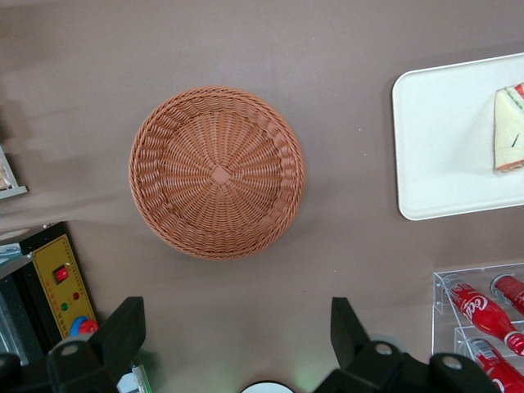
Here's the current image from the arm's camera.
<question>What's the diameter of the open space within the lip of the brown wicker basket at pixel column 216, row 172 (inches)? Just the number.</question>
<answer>11</answer>
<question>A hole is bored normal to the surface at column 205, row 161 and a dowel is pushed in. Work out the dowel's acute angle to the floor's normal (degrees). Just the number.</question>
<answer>3</answer>
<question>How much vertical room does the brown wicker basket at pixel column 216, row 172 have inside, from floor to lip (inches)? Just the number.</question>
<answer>2</answer>
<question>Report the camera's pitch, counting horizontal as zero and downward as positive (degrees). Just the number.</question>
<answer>77</answer>
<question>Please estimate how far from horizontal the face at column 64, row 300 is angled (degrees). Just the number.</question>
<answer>88</answer>
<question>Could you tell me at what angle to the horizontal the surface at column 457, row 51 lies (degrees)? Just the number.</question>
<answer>0</answer>
